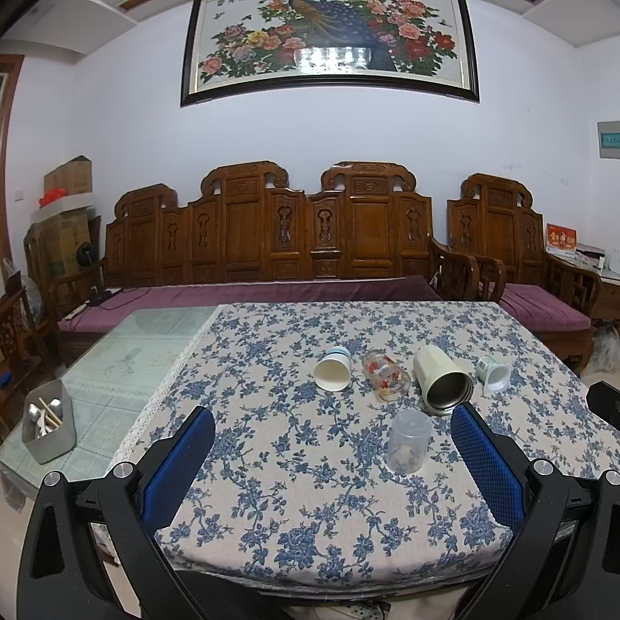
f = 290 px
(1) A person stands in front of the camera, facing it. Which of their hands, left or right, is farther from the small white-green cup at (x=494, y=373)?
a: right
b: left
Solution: a
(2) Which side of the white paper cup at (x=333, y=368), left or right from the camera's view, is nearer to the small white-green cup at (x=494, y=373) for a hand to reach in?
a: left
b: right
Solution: b
